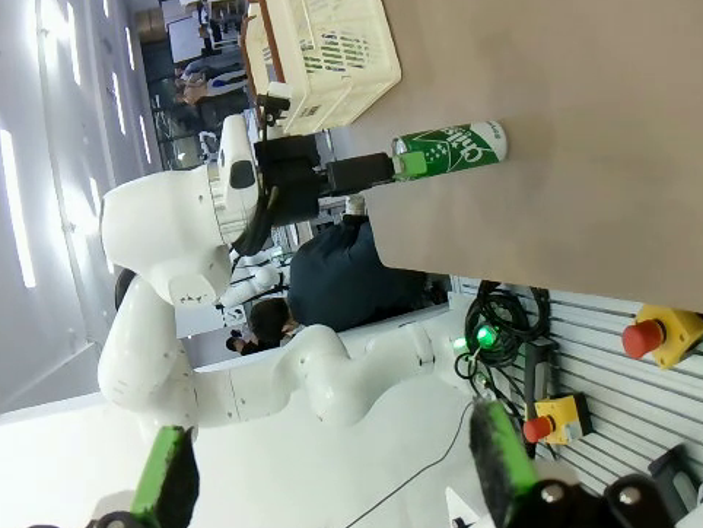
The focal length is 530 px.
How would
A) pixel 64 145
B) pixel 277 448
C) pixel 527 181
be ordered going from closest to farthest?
pixel 527 181 → pixel 277 448 → pixel 64 145

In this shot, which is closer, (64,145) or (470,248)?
(470,248)

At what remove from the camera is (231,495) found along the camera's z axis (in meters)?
1.791

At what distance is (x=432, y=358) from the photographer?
103.6 cm

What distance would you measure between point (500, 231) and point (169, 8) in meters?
6.512

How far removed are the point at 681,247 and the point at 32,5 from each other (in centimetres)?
511.7

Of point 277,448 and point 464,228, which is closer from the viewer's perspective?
point 464,228

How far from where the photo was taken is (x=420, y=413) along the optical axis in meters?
1.904

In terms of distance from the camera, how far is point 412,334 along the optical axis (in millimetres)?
1053

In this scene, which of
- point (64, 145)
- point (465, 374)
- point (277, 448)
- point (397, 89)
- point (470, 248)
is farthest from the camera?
point (64, 145)

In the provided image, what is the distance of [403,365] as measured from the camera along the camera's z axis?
3.386ft

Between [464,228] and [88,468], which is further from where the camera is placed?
[88,468]

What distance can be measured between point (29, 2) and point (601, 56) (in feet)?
16.117

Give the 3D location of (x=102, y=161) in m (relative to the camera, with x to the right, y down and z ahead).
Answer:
(-2.694, -1.137, 5.186)

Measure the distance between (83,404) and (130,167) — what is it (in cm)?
439.8

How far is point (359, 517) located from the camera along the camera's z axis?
1.882 meters

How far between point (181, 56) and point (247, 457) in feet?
18.127

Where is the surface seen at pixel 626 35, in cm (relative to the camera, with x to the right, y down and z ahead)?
(23.1, -19.3, 37.0)

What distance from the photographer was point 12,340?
2.675 meters

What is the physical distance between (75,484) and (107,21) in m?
5.414

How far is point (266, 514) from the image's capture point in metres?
1.824

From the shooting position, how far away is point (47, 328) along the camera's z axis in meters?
3.247

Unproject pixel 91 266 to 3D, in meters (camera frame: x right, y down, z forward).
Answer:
(-2.408, 0.006, 4.444)
